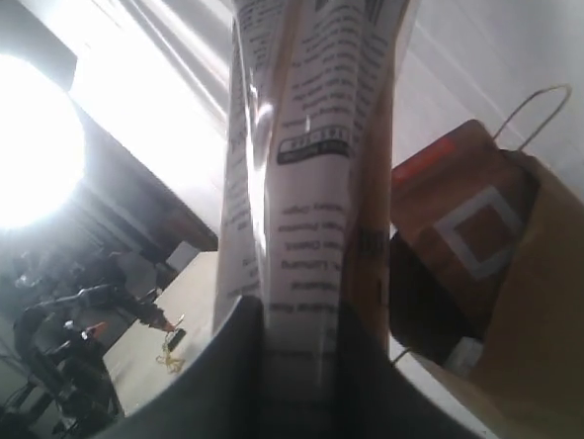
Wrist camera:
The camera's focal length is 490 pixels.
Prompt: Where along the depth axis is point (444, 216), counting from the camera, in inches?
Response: Roughly 18.6 in.

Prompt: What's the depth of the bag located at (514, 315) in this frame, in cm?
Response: Depth: 33.2 cm.

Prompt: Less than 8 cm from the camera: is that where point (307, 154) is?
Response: no

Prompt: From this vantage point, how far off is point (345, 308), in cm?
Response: It's about 11.1 cm away.

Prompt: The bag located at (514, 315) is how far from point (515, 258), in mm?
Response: Close to 43 mm.

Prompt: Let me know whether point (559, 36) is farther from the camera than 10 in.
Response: yes

